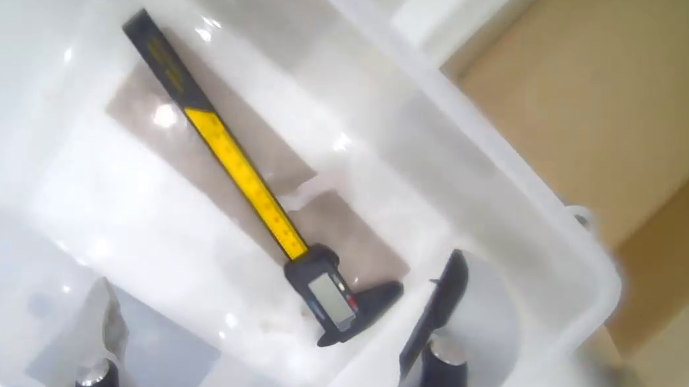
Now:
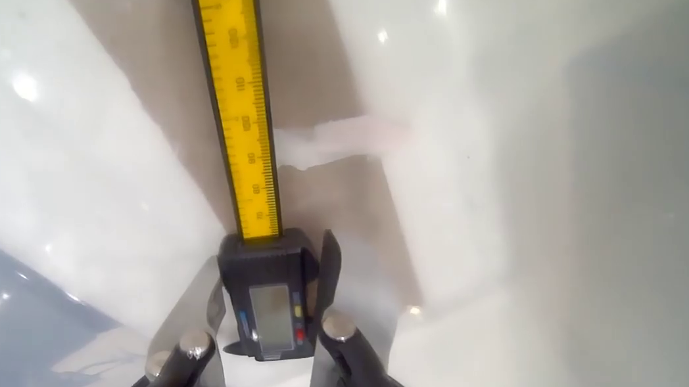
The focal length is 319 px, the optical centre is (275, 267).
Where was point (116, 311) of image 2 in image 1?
[180, 319]
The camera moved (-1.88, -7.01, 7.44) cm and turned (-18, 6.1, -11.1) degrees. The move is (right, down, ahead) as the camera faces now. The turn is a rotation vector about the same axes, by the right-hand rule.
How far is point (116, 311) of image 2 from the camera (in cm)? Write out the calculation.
Same point in image 1: (180, 319)
Lens distortion: small
With the camera's turn undone = (180, 319) rotated by (18, -6.1, 11.1) degrees = (142, 195)
Parallax in y = 195 - 311 = -116 px
Pixels from centre = 195 - 267 = -72 px
Depth = (focal length * move down - pixels from centre * move ahead) / parallax = (319 * (-7.01) - (-72) * 7.44) / (-116) = (-2236.19 - (-535.68)) / (-116) = -1700.51 / (-116) = 14.7 cm
